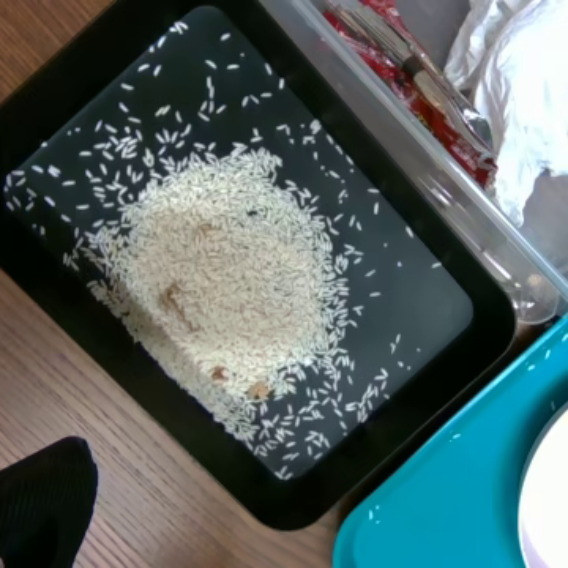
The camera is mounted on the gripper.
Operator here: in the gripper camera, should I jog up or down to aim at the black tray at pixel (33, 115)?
up

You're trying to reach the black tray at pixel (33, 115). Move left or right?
left

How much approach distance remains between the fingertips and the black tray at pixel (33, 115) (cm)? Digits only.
21.2

